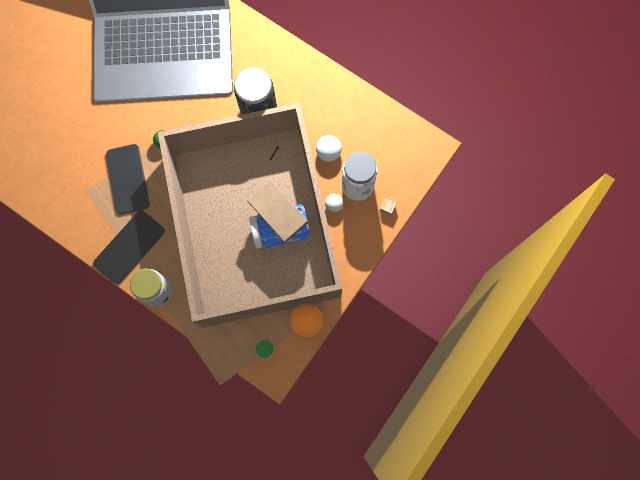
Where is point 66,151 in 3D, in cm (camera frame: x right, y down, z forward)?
(-56.5, -19.7, 163.6)

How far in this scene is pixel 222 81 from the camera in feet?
5.430

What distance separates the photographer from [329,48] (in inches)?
102.29

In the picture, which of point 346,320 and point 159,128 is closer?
point 159,128

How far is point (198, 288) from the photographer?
1538 millimetres

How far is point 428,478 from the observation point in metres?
2.281

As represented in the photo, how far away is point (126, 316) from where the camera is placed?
2400 mm

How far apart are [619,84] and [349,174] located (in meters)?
1.517

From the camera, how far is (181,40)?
167.7 cm

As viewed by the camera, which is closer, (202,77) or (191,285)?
(191,285)

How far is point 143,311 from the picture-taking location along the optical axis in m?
2.403

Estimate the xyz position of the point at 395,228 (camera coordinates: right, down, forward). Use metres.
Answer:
(0.163, -0.025, 1.590)

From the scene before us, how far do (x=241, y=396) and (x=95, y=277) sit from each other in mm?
625

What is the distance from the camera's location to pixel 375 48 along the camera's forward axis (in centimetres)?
259.6

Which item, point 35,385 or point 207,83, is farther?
point 35,385

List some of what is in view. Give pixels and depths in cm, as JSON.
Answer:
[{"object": "ball", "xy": [264, 349], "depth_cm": 149.7}]

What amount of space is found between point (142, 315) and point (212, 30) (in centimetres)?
107.5

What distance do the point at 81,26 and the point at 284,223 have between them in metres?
0.698
